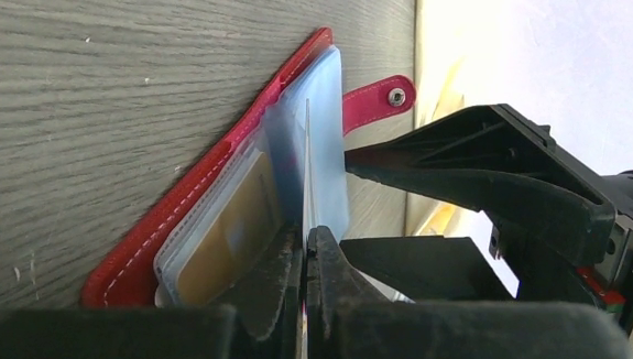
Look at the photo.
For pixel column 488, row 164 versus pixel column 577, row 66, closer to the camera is pixel column 488, row 164.
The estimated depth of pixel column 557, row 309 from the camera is 35 mm.
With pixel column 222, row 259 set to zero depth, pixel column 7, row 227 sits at -57 mm.
